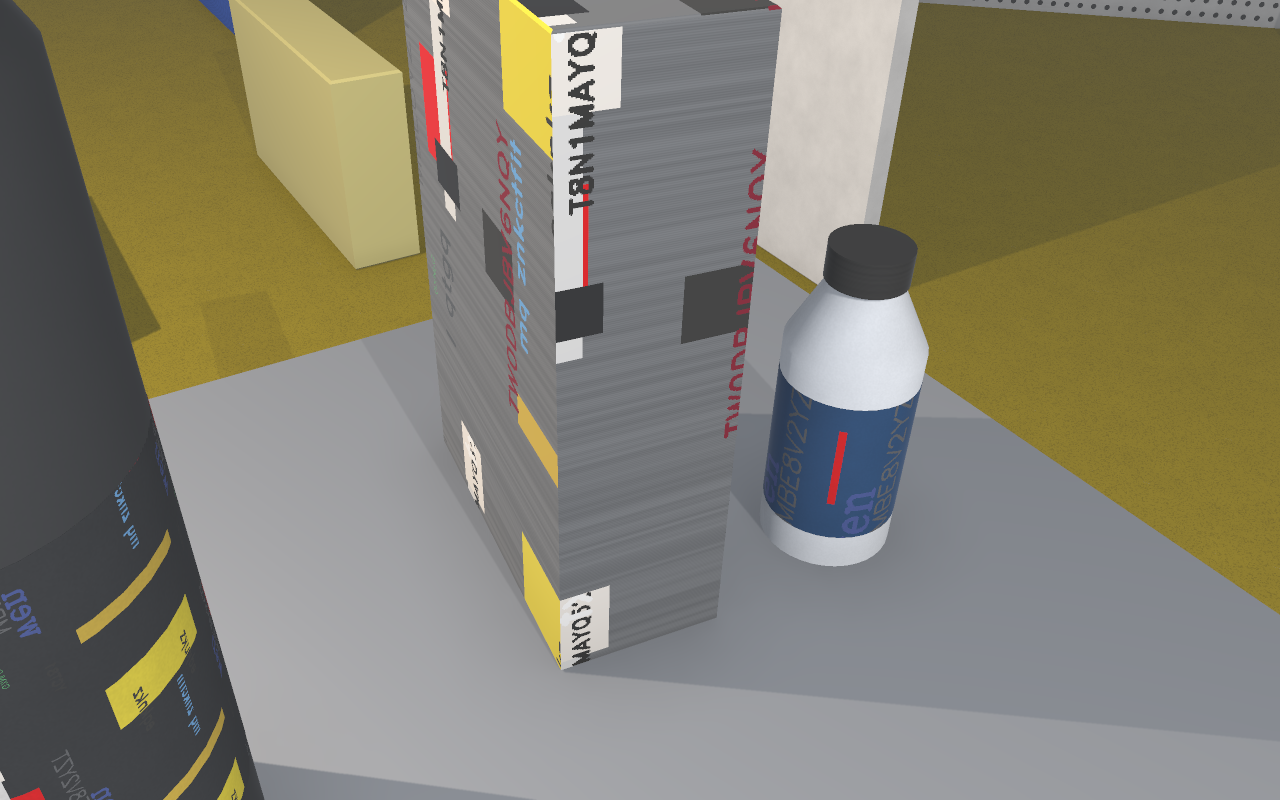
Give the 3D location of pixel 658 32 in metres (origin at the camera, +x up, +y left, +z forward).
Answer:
(0.087, -0.004, 0.254)

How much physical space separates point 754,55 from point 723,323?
3.07 inches

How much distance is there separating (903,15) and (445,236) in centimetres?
129.5

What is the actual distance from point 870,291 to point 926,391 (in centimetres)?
17.1

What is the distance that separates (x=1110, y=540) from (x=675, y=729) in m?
0.202

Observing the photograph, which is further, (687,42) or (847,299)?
(847,299)

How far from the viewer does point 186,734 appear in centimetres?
24.7

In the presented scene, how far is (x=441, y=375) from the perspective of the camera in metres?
0.443

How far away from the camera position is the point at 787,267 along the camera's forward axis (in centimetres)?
188.0

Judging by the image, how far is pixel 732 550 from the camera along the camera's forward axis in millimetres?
421

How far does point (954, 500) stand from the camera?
0.450 metres

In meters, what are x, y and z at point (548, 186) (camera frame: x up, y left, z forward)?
(0.053, 0.023, 0.267)

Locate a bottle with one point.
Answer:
(845,401)

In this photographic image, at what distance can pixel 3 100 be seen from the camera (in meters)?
0.166

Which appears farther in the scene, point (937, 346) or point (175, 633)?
point (937, 346)

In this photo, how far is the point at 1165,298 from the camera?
1.835 metres

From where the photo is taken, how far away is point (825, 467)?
15.31 inches

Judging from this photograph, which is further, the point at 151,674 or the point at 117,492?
the point at 151,674
